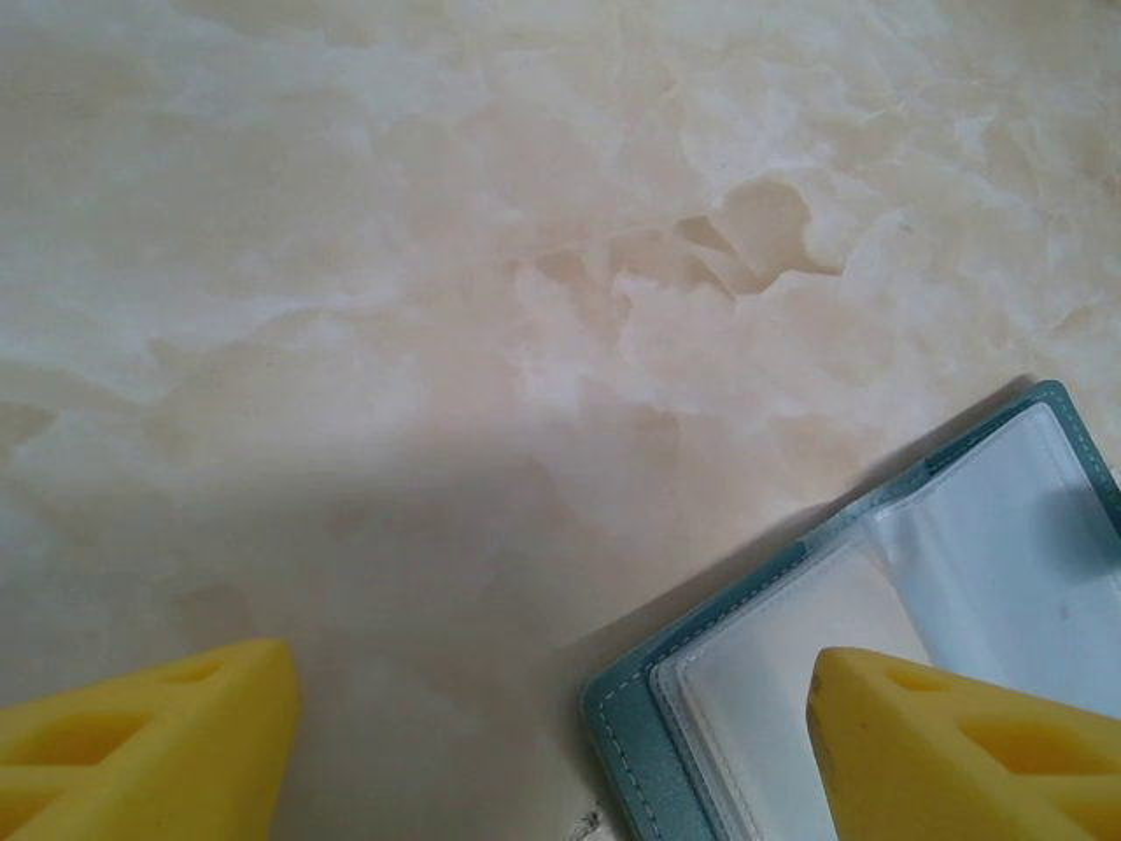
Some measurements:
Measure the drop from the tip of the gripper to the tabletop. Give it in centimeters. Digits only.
2.5

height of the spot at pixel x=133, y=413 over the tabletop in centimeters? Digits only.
0.0

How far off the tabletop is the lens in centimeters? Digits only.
11.7

